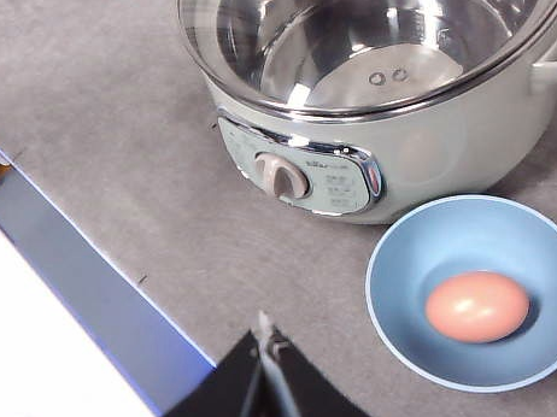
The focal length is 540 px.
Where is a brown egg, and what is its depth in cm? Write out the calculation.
Pixel: (481, 305)
Edge pixels: (476, 271), (476, 342)
Apparent size = 342 - 271 = 71 px
Real size ≈ 4.3 cm
Distance = focal length × real size / apparent size = 540 × 4.3 / 71 = 32.7 cm
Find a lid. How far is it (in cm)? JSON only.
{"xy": [297, 33], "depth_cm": 43.9}
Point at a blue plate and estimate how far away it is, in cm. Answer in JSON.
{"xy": [455, 235], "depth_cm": 36.1}
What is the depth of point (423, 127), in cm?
29.6
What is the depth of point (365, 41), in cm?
45.4
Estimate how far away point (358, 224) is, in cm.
41.6
